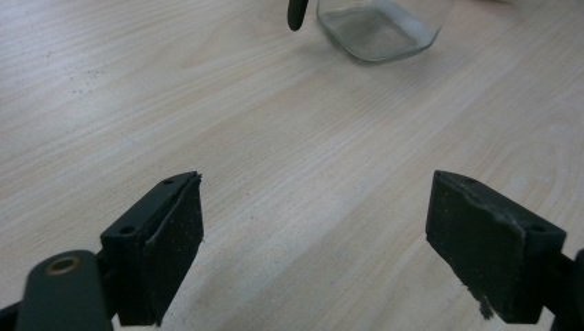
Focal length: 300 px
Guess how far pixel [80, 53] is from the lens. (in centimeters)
About 18.9 centimeters.
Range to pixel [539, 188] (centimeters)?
I'd say 15.1 centimeters.
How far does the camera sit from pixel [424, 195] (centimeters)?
14.7 centimeters.
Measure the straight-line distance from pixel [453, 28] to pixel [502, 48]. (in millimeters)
My estimate is 36 millimeters.
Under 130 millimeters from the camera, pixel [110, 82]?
no
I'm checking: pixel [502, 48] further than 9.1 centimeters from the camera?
yes
